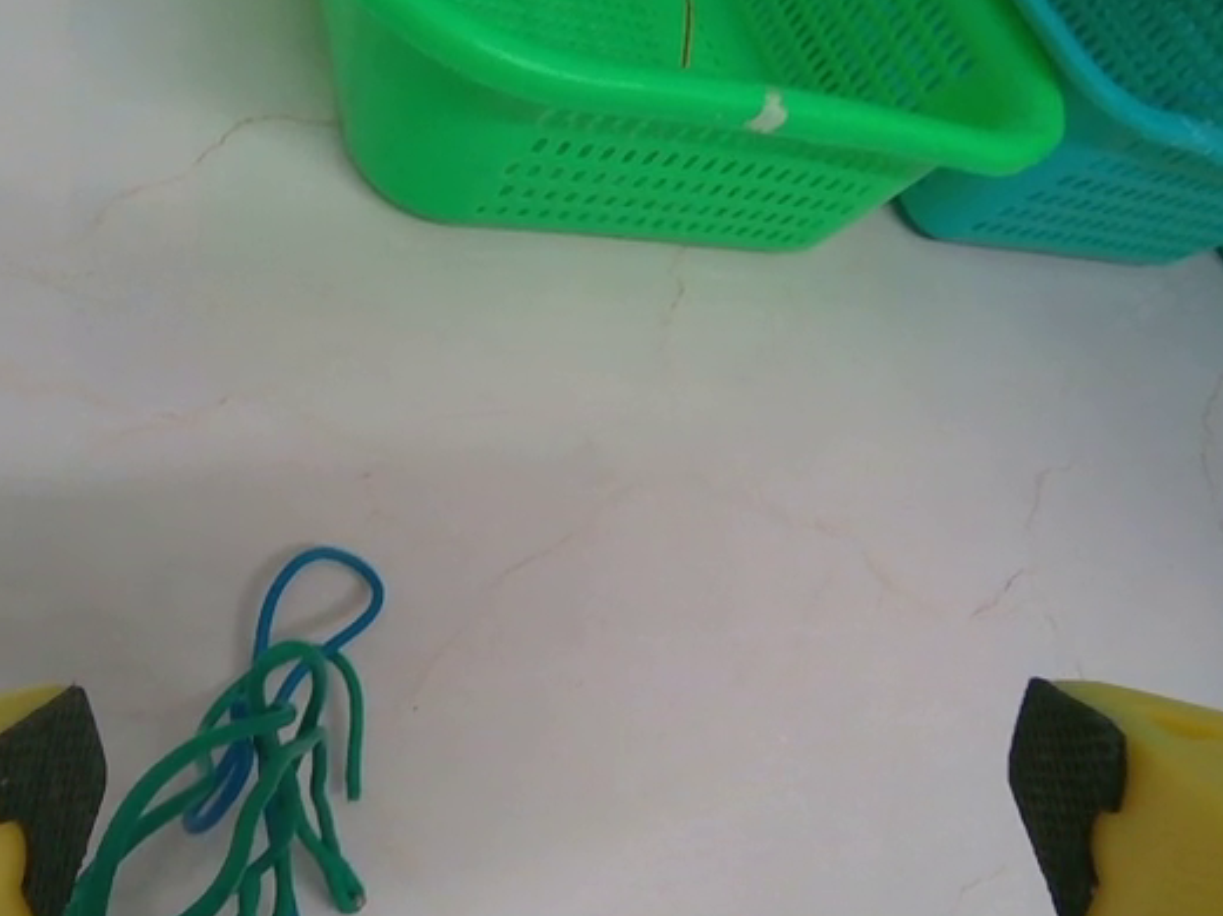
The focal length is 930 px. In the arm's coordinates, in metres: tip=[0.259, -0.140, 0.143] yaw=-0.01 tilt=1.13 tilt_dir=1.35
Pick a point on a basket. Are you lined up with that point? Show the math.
Basket: pixel (517, 92)
Spot straight below the gripper: (303, 893)
Offset right in the image ≈ 0.007 m
Offset up in the image ≈ 0.154 m
Image right, in the arm's axes = (cos(yaw), sin(yaw)) = (cos(-0.01), sin(-0.01)) = (1.000, -0.010)
Image up, in the arm's axes = (-sin(yaw), cos(yaw)) = (0.010, 1.000)
Move = offset right × image right + offset up × image up = 0.007 × (1.000, -0.010) + 0.154 × (0.010, 1.000) = (0.009, 0.154) m
New position = tip + move = (0.259, -0.140) + (0.009, 0.154) = (0.268, 0.014) m
Length of the move = √(0.009² + 0.154²) = 0.154 m
Lined up (within 0.02 m)? 0.154 ≥ 0.02, so no
